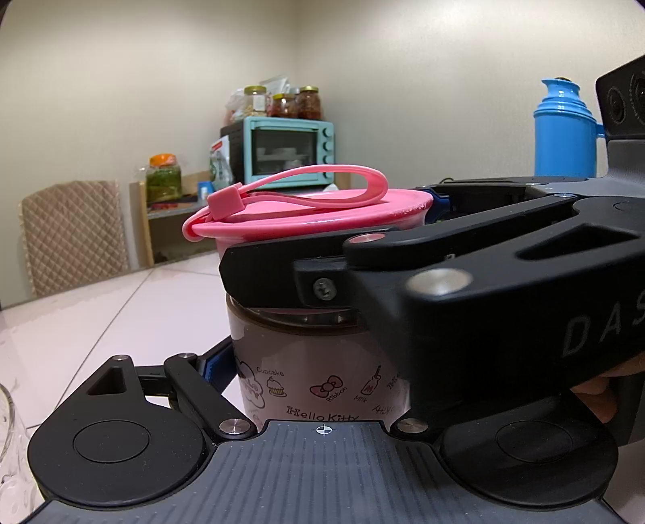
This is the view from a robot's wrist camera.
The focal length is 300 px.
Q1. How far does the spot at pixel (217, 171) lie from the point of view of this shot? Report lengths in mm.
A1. Roughly 1077 millimetres from the viewpoint.

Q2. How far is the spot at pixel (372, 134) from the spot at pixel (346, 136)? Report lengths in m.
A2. Close to 0.134 metres.

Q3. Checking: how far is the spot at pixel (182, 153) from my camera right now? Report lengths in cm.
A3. It's roughly 108.0 centimetres from the lens.

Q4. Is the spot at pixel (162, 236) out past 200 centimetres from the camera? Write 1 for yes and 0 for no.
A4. 0

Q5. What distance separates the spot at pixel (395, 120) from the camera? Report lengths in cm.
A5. Roughly 102.0 centimetres.

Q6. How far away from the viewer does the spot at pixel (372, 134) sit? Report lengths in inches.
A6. The spot at pixel (372, 134) sits about 43.9 inches away.

